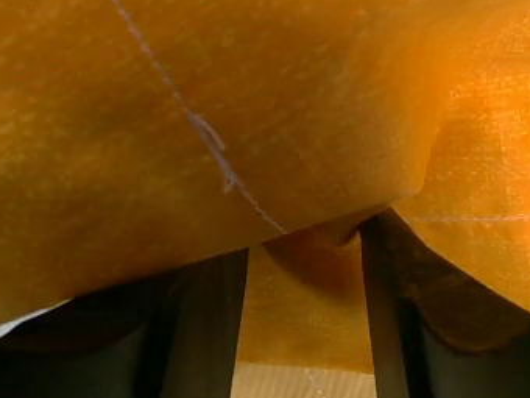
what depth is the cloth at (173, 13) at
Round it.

3 inches

